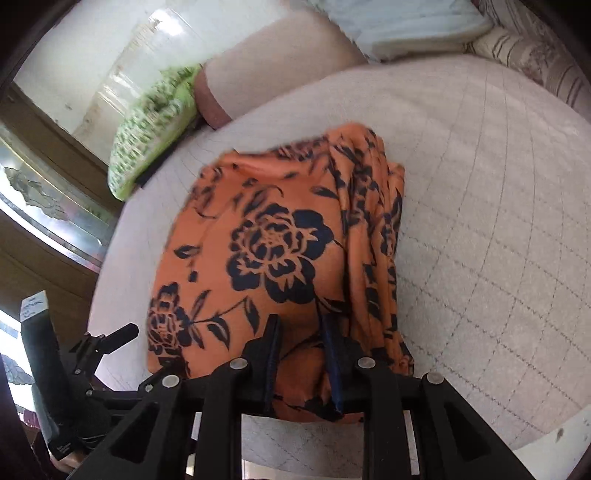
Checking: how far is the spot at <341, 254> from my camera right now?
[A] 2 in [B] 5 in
B
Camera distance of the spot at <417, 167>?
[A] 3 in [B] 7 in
B
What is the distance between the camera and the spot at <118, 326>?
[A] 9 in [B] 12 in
B
